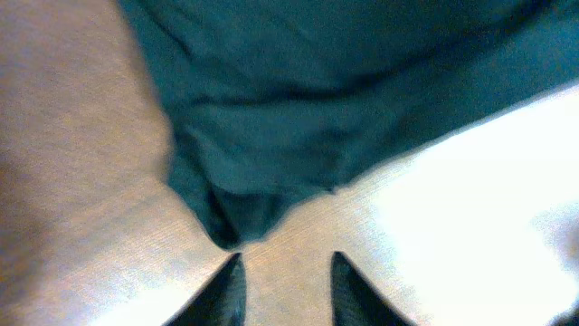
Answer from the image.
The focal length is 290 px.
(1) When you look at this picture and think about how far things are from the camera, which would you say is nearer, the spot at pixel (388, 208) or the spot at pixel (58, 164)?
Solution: the spot at pixel (58, 164)
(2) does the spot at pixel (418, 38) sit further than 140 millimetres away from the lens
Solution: yes
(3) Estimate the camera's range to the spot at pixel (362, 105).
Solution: roughly 235 millimetres
